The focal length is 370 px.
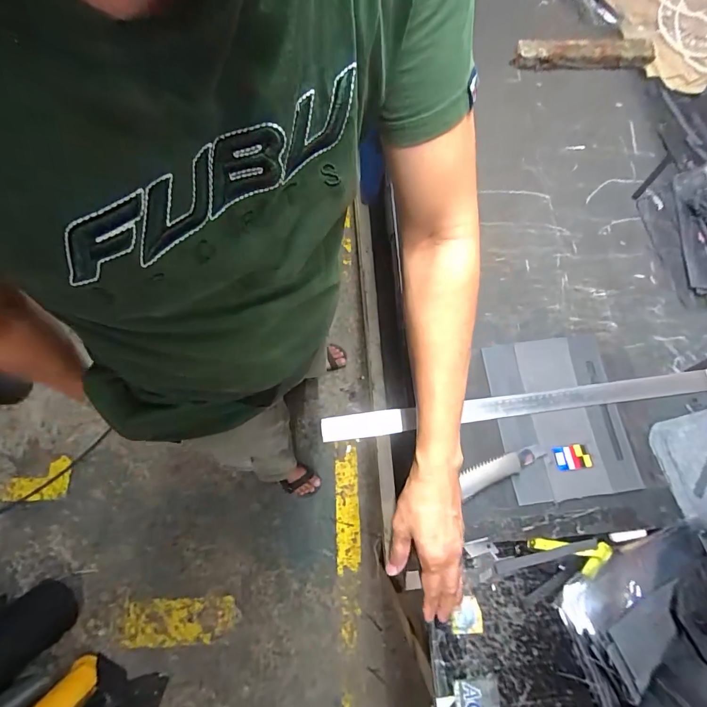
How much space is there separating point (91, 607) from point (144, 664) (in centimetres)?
25.2

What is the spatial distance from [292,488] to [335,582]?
0.335m

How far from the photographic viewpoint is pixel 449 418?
392 mm

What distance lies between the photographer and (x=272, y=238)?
28.0 centimetres

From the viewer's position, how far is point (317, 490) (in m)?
1.292

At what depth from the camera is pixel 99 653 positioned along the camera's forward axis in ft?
3.925

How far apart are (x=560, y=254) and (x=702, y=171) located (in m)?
0.342

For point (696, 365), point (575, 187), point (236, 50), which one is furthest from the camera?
point (575, 187)

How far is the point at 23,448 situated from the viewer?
1.346 m

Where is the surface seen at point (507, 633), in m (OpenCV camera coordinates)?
(0.192, 0.350, 0.467)

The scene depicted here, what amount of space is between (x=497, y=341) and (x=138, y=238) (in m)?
0.494

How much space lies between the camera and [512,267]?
0.612m

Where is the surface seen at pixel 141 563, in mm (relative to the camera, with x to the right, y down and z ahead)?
(-722, 715, 1269)

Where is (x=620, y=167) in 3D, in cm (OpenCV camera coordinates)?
(49.4, -34.4, 68.9)

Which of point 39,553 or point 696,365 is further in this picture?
point 39,553

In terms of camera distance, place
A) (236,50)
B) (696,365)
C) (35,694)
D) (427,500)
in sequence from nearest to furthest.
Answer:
(236,50) → (427,500) → (696,365) → (35,694)

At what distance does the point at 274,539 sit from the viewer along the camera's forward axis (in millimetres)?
1267

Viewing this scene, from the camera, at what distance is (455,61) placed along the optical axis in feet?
0.870

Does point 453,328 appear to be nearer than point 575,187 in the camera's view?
Yes

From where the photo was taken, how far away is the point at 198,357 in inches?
14.47

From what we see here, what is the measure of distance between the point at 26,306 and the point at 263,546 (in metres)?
1.119

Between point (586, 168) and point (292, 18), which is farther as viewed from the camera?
point (586, 168)

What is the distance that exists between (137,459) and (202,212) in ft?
4.578
